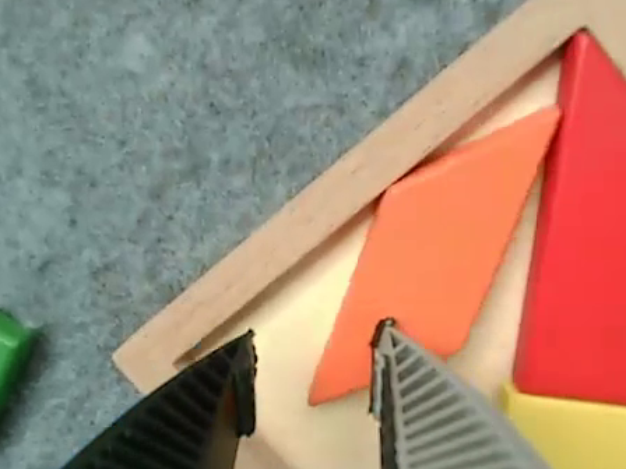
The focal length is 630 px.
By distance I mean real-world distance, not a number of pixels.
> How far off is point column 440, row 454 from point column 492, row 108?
Approximately 2.6 inches.
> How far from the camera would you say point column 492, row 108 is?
Approximately 4.8 inches.
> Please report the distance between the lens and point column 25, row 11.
Approximately 5.1 inches.
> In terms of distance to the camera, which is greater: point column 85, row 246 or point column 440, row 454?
Point column 85, row 246.
